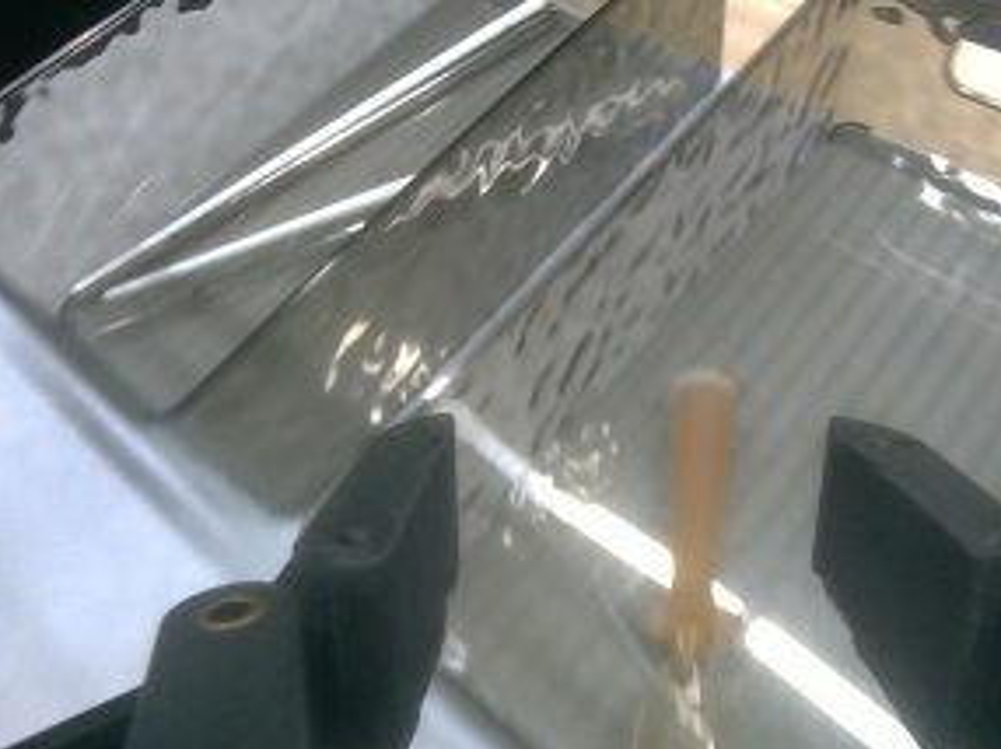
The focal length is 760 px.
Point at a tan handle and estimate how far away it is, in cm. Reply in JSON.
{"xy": [701, 453], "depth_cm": 23.3}
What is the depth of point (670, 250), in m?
0.24
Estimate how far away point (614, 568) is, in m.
0.23
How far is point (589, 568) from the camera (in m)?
0.23
